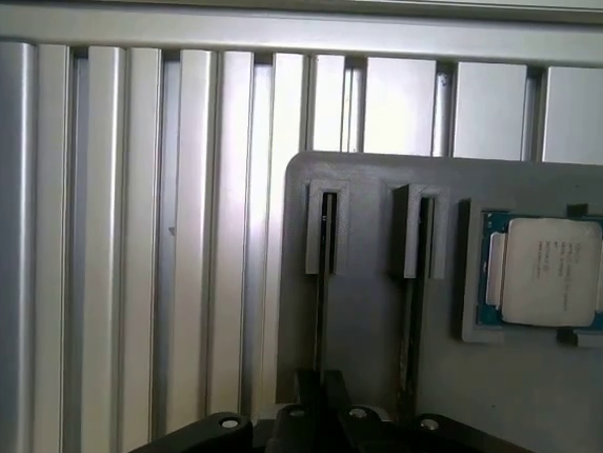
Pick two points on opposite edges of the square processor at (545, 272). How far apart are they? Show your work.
Actual size ≈ 4.2 cm
Endpoints: (543, 326), (549, 218)
Apparent size = √((549 - 543)² + (326 - 218)²) = 108 px
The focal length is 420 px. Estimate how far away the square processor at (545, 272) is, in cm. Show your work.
Depth = focal length × actual size / apparent size = 420 × 4.2 / 108 = 16.3 cm
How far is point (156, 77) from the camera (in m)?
0.181
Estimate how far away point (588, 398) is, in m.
0.175
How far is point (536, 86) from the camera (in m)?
0.182
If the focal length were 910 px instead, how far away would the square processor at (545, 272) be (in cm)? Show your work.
Depth = focal length × actual size / apparent size = 910 × 4.2 / 108 = 35.4 cm
